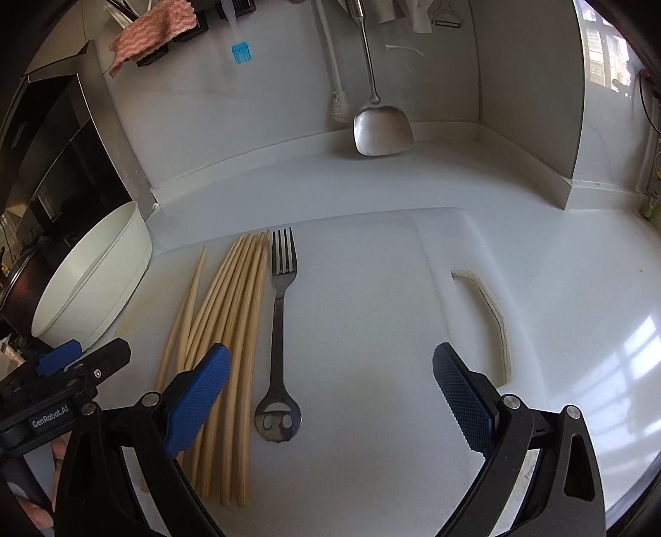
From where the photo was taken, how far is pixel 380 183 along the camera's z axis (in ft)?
1.025

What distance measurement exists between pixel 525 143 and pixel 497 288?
0.996 ft

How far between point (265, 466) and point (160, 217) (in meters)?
0.514

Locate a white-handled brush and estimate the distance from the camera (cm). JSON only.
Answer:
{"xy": [336, 91], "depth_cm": 35.5}

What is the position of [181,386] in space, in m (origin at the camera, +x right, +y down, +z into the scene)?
(-0.053, 0.037, 0.072)

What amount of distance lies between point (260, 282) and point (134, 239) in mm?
221

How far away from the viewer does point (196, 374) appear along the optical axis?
0.263ft

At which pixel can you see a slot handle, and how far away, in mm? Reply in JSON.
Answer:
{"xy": [487, 318], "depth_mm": 152}

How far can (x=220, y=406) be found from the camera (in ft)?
0.457

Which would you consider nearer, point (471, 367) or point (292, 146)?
point (471, 367)

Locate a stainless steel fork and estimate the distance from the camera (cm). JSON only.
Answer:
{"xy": [280, 330], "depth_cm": 17.4}

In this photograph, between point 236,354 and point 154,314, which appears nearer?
point 236,354

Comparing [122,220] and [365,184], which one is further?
[122,220]

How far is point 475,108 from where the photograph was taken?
1.182ft

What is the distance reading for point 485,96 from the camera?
325 mm

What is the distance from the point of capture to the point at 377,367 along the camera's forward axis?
145mm

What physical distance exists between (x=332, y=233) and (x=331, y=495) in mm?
213

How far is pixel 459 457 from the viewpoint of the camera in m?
0.098

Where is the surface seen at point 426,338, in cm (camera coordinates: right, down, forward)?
(6.0, 3.6, 15.1)

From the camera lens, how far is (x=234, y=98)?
359 mm

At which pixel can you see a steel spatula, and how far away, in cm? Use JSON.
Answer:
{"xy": [382, 127], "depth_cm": 33.9}
